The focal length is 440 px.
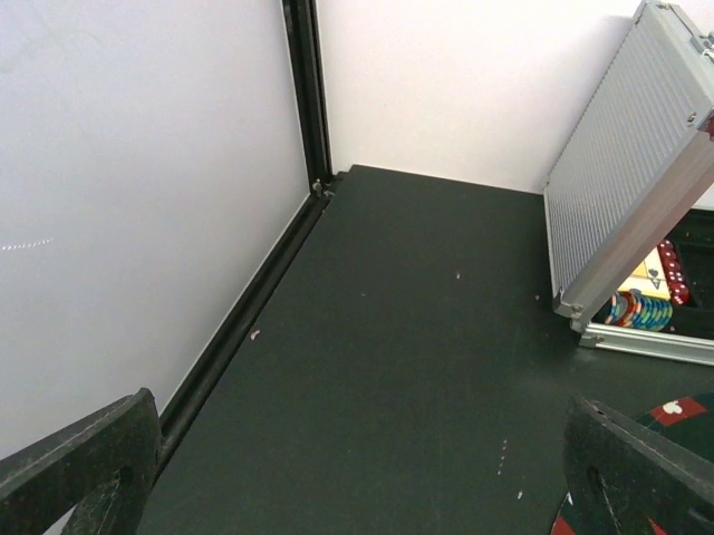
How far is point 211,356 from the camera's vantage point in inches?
18.62

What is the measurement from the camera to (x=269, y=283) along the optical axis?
52.8 centimetres

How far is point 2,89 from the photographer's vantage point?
0.801 ft

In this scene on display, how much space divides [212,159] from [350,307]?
0.672ft

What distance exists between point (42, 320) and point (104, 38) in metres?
0.198

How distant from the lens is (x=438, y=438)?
0.361m

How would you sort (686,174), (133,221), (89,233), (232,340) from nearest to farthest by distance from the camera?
(686,174)
(89,233)
(133,221)
(232,340)

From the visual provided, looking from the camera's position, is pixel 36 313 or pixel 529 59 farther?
pixel 529 59

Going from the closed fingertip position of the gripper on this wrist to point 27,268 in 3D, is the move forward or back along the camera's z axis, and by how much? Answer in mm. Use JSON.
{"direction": "forward", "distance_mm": 184}

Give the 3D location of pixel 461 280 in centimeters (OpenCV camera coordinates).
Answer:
(11.2, 1.0, 48.2)

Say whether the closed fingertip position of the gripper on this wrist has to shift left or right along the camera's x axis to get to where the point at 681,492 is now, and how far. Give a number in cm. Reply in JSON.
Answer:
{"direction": "right", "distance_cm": 4.4}

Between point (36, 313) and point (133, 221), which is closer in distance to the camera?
point (36, 313)

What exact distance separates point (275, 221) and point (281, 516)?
36.7 centimetres

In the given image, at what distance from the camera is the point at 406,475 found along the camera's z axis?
34.2 centimetres

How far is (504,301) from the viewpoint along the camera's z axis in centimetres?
45.9

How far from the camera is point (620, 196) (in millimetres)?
329

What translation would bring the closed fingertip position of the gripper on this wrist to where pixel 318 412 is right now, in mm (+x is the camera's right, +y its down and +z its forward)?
(-36, 91, 285)

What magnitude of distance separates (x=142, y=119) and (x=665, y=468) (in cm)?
38.2

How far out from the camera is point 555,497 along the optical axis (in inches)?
12.84

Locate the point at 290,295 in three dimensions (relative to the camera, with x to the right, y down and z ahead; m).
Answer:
(-0.074, 0.027, 0.475)

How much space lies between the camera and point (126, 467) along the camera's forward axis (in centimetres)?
8.3

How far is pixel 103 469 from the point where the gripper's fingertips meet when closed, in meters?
0.050

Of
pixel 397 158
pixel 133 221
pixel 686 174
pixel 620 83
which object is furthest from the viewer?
pixel 397 158

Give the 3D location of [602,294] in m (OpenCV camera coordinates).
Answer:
(0.204, 0.020, 0.364)

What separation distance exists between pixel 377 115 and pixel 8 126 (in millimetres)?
419

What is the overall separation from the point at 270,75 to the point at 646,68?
0.372m

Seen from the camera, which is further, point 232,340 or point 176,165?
point 232,340
